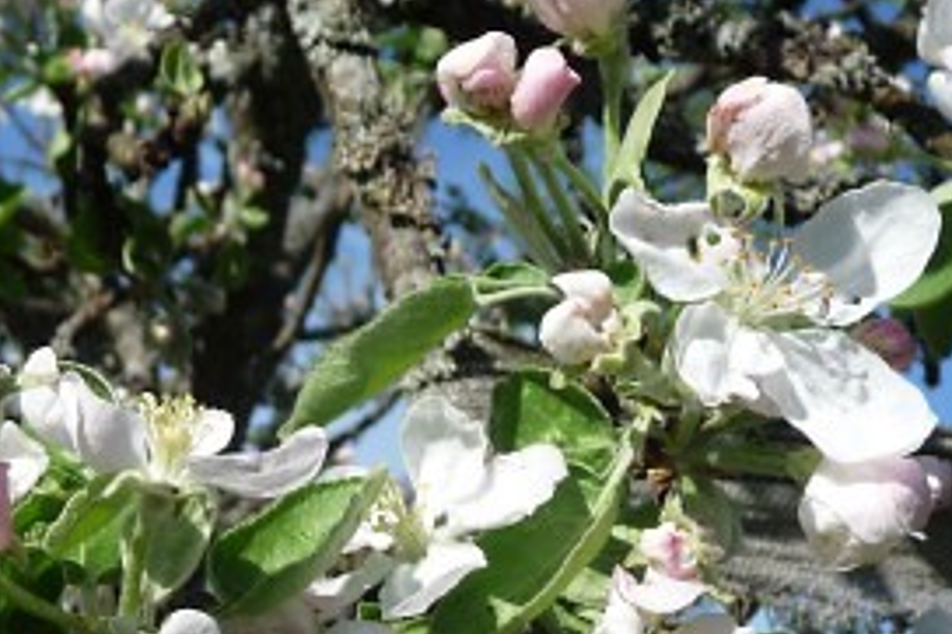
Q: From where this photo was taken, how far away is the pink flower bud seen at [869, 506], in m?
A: 0.332
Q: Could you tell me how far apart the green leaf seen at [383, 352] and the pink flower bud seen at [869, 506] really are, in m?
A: 0.065
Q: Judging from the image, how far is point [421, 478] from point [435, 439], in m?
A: 0.008
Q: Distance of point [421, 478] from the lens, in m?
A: 0.341
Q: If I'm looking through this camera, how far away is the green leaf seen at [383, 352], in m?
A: 0.334
